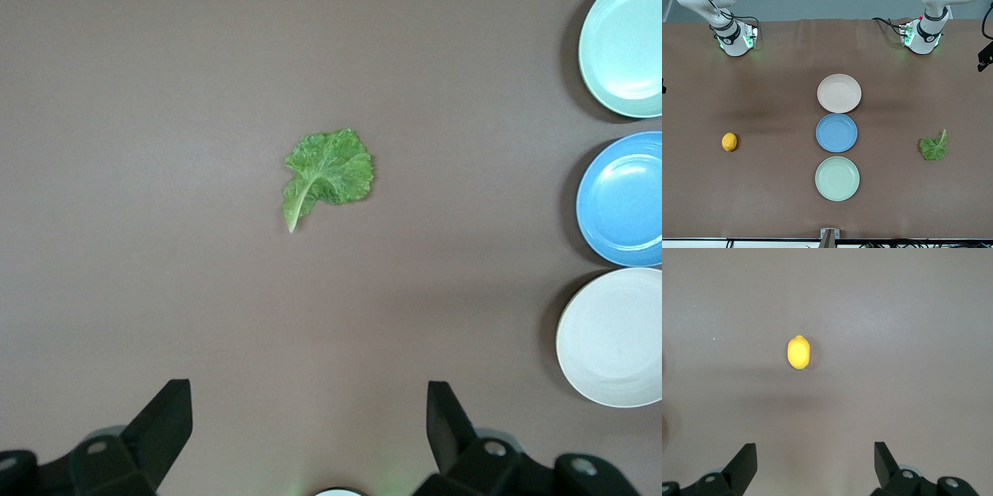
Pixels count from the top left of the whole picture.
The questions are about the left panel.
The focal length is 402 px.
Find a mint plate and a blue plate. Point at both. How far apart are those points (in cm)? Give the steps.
Mint plate: at (626, 57), depth ~ 56.3 cm
Blue plate: at (623, 199), depth ~ 59.4 cm
Gap in the image plane ~ 19.9 cm
Depth gap = 59.4 - 56.3 = 3.1 cm
Straight-line distance = sqrt(gap in the image plane**2 + depth gap**2) = sqrt(19.9**2 + 3.1**2) = 20.1 cm
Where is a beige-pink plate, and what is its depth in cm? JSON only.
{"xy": [612, 337], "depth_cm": 62.2}
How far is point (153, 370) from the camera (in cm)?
66.6
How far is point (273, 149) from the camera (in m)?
0.610
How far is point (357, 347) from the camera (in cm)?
65.0
